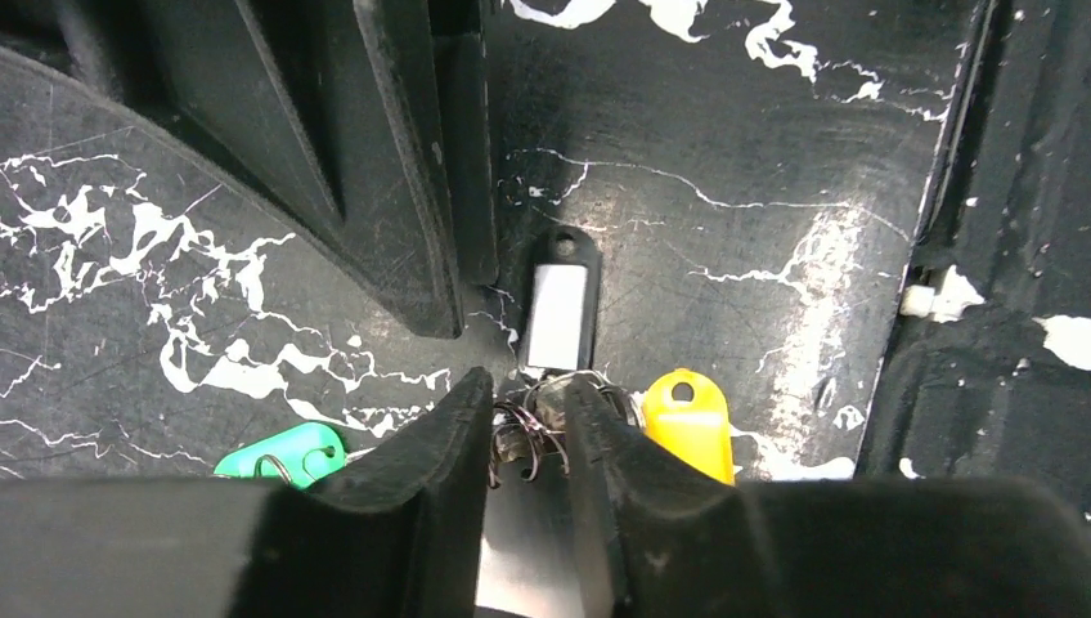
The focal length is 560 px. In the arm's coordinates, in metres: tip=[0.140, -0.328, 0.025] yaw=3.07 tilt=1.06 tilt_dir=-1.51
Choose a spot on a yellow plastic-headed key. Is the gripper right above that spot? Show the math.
Yellow plastic-headed key: at (683, 408)
Going straight down, the gripper lands at: (535, 382)
Gap right in the picture ≈ 0.041 m
Gap up in the picture ≈ -0.007 m
Picture right, in the arm's axes = (cos(yaw), sin(yaw)) = (cos(3.07), sin(3.07)) = (-0.997, 0.072)
Picture up, in the arm's axes = (-sin(yaw), cos(yaw)) = (-0.072, -0.997)
Move = gap right × picture right + gap up × picture up = 0.041 × (-0.997, 0.072) + (-0.007) × (-0.072, -0.997) = (-0.040, 0.010) m
New position = tip + move = (0.140, -0.328) + (-0.040, 0.010) = (0.100, -0.318) m
Length of the move = √((-0.040)² + 0.010²) = 0.041 m
Lined up (within 0.02 m)? 0.041 ≥ 0.02, so no
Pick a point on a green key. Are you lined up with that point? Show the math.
Green key: at (297, 456)
Going straight down, the gripper lands at: (535, 382)
Gap right in the picture ≈ -0.075 m
Gap up in the picture ≈ -0.022 m
Picture right, in the arm's axes = (cos(yaw), sin(yaw)) = (cos(3.07), sin(3.07)) = (-0.997, 0.072)
Picture up, in the arm's axes = (-sin(yaw), cos(yaw)) = (-0.072, -0.997)
Move = gap right × picture right + gap up × picture up = -0.075 × (-0.997, 0.072) + (-0.022) × (-0.072, -0.997) = (0.076, 0.017) m
New position = tip + move = (0.140, -0.328) + (0.076, 0.017) = (0.216, -0.311) m
Length of the move = √(0.076² + 0.017²) = 0.078 m
Lined up (within 0.02 m)? 0.078 ≥ 0.02, so no
